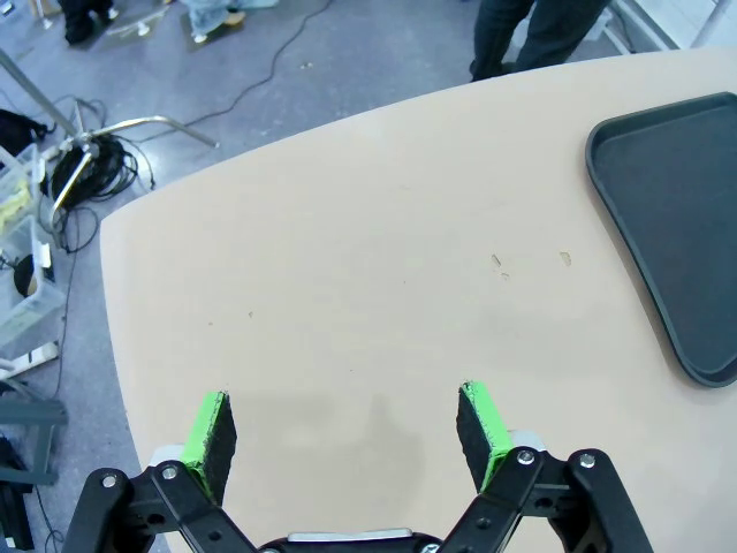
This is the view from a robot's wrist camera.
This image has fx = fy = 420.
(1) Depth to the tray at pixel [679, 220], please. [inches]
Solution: It's about 11.9 in away.
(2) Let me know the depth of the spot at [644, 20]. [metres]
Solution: The spot at [644, 20] sits about 1.500 m away.
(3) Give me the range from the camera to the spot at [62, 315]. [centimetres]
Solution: The depth is 121.9 cm.
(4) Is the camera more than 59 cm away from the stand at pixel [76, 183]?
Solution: Yes.
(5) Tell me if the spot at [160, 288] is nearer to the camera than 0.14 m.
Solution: No.
